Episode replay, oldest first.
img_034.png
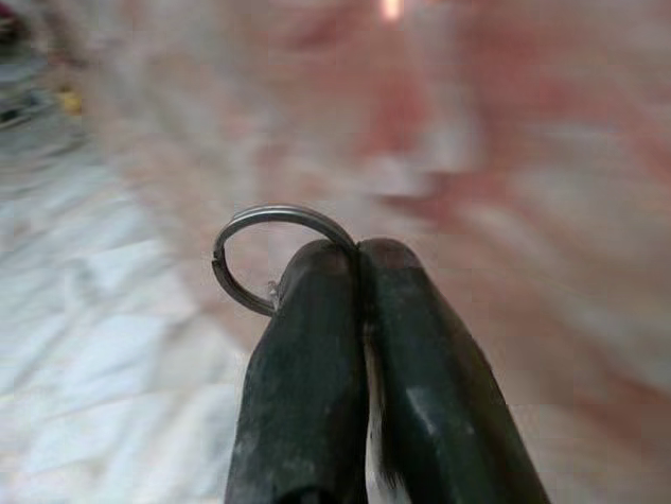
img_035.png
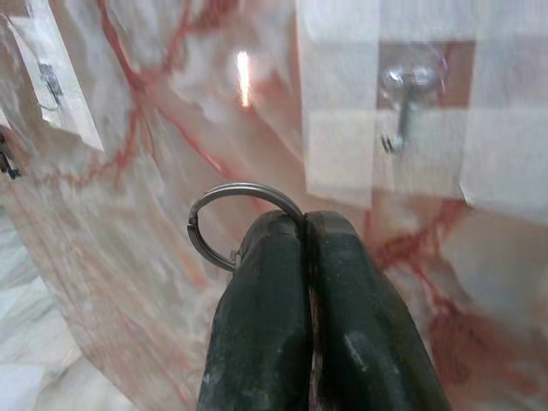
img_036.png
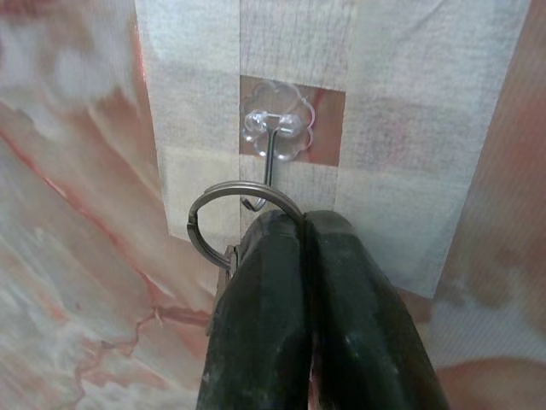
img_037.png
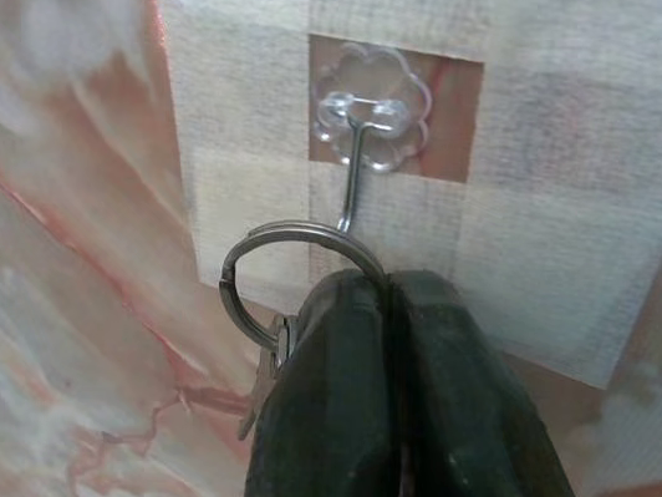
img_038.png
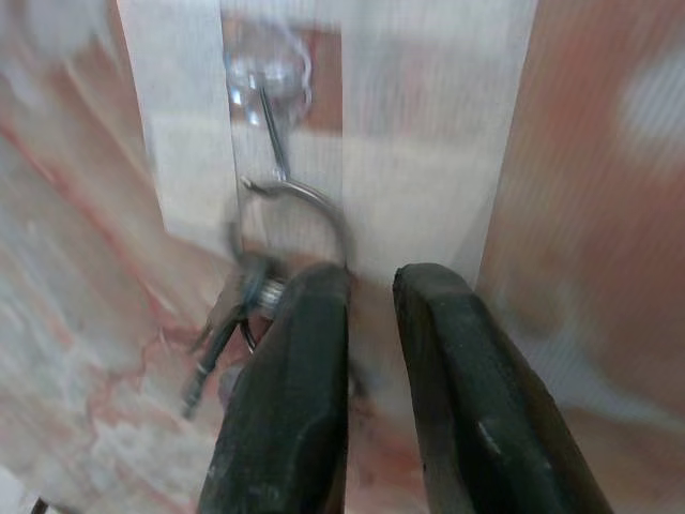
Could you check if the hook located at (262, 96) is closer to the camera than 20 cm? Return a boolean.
True
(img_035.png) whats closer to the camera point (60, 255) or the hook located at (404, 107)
The hook located at (404, 107).
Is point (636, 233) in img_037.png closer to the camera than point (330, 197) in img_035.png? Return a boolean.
True
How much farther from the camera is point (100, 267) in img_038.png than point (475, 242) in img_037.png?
8.8 cm.
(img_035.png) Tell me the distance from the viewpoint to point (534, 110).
11.2 cm.
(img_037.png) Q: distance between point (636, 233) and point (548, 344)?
3.2 cm.
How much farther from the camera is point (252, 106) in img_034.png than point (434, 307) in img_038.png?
18.4 cm.
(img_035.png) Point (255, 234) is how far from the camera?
8.1 cm.
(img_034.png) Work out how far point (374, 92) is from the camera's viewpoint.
17.8 cm.
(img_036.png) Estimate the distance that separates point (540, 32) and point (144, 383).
28.2 cm.
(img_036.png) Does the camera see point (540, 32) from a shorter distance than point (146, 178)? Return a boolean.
True
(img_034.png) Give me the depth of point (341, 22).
16.9 cm.
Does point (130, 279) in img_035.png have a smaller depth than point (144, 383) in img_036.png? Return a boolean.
False
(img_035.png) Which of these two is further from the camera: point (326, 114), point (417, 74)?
Point (326, 114).
